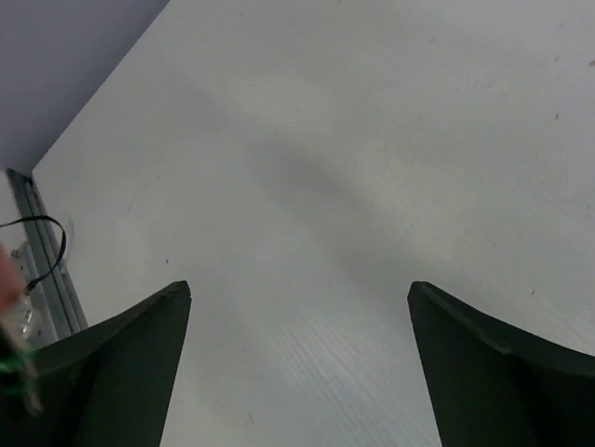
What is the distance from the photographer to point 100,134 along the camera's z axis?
1.941 feet

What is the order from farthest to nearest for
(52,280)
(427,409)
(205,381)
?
1. (52,280)
2. (205,381)
3. (427,409)

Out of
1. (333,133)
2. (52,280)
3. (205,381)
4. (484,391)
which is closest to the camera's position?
(484,391)

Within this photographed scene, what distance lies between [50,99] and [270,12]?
0.404 meters

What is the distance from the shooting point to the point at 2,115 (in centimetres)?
63.8

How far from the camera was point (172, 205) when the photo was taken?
45.9cm

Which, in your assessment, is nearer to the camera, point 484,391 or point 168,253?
point 484,391

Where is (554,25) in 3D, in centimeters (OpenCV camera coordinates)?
(19.8, -15.3, 31.1)

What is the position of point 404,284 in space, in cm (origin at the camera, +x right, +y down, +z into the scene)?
(7.8, 4.5, 29.9)

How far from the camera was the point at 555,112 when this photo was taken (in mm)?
288

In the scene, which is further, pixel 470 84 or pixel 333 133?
pixel 333 133

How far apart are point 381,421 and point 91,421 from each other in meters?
0.235

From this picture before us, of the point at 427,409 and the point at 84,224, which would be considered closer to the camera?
the point at 427,409

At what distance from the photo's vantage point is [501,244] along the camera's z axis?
275 millimetres

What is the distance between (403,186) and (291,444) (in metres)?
0.213

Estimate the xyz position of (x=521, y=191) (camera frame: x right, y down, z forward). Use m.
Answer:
(0.155, -0.022, 0.281)

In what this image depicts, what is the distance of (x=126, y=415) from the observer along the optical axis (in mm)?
97

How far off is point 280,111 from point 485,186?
0.222 metres

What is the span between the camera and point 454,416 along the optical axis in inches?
4.23

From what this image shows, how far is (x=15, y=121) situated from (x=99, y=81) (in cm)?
14.4

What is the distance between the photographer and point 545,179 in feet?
0.905

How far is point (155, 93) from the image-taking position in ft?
1.832

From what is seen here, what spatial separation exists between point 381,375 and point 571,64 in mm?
264
